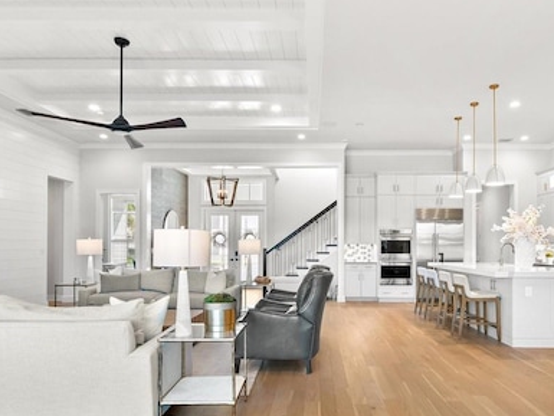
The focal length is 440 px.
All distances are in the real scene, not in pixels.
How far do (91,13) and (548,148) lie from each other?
8486mm

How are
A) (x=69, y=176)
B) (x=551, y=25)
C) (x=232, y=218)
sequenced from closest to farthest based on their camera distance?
1. (x=551, y=25)
2. (x=69, y=176)
3. (x=232, y=218)

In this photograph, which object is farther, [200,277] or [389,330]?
[200,277]

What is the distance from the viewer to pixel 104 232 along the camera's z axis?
30.9 ft

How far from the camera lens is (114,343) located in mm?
2845

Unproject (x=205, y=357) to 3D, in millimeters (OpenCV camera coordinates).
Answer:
(-761, 1633, 4759)

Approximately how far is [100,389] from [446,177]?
26.3ft

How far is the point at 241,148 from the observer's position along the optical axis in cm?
924

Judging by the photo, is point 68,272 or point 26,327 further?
point 68,272

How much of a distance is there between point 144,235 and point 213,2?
5804 millimetres

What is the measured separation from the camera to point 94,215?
9467 millimetres

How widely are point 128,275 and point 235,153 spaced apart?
3.38 metres

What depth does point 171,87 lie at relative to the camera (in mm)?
6583

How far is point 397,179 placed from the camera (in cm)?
920

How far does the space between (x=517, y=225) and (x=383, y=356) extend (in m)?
2.50

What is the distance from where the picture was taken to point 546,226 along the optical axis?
8076 millimetres

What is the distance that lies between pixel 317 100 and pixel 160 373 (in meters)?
4.48

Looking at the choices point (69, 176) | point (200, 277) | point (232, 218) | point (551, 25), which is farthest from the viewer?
point (232, 218)

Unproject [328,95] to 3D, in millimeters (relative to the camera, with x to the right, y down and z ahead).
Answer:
(769, -1582, 6356)

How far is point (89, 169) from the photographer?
958 cm

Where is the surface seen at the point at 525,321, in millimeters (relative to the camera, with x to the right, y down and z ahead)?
(2920, 1332, 4737)

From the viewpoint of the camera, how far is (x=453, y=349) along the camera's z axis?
15.6 feet

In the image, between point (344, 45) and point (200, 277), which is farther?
point (200, 277)
